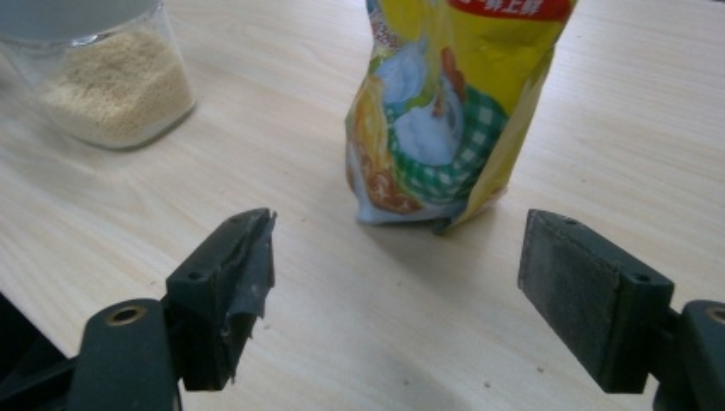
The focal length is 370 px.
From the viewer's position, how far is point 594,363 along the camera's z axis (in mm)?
73

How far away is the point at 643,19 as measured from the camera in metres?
0.348

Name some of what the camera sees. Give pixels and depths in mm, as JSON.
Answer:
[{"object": "pouch", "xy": [445, 110], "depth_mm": 126}]

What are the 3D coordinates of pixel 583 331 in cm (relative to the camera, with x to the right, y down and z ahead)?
(4.6, 2.6, 7.6)

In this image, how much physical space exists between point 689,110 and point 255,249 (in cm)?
30.5

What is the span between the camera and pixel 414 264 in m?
0.169

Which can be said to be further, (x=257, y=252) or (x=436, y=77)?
(x=436, y=77)

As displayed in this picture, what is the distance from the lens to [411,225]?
0.184 meters

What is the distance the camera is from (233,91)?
270mm

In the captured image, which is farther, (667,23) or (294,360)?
(667,23)

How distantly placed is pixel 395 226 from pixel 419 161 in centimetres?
5.1

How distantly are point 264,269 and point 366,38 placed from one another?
28.9cm

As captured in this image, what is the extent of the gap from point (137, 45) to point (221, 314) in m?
0.196

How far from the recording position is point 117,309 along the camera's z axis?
0.210 feet

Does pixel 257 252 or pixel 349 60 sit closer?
pixel 257 252

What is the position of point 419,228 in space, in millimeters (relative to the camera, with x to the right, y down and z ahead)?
(29, 11, 183)

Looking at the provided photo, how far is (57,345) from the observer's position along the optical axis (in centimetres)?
14.6

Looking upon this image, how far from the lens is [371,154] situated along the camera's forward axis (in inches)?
6.44
